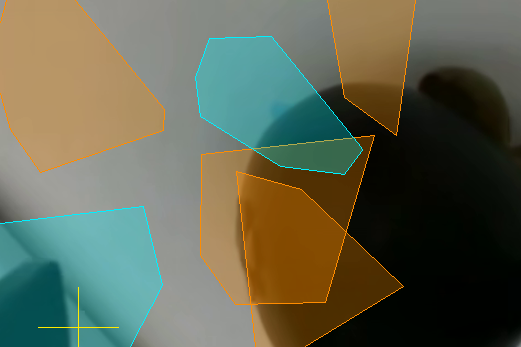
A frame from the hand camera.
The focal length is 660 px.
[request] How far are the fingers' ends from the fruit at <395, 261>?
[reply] 0.7 inches.
